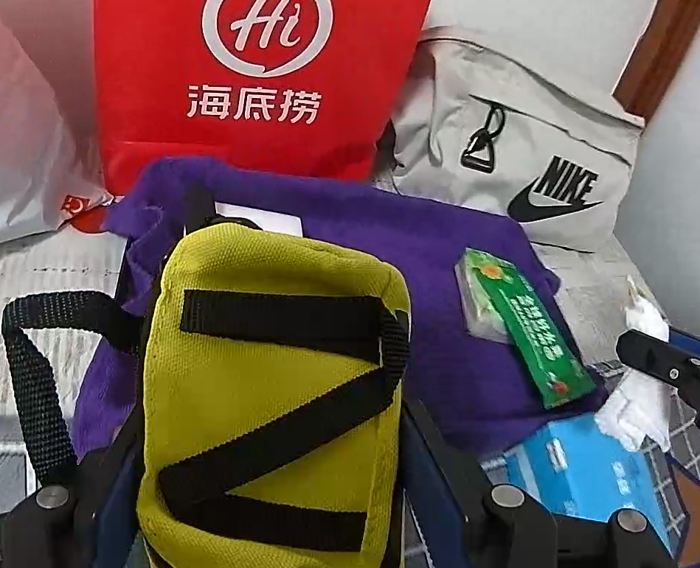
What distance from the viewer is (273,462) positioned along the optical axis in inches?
3.55

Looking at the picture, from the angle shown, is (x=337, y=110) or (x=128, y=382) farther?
(x=337, y=110)

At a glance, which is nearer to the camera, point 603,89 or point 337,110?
point 337,110

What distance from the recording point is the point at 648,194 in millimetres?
614

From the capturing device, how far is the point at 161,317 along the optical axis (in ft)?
0.323

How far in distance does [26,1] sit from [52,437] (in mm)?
369

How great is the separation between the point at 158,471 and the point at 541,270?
358mm

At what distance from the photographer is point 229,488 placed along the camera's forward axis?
86 millimetres

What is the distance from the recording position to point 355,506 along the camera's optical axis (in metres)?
0.094

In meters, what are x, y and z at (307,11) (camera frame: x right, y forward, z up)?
(-0.021, 0.255, 0.176)

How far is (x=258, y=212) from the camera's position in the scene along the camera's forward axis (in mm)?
303

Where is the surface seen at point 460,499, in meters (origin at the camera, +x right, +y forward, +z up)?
(0.022, 0.077, -0.040)

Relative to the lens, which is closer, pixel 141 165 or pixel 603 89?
pixel 141 165

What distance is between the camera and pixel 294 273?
108 mm

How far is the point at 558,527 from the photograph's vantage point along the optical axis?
0.242 ft

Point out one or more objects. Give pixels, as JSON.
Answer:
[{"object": "yellow mesh pouch", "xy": [279, 429]}]

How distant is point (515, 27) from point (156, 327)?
1.776 ft

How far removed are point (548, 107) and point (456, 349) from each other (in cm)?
24.9
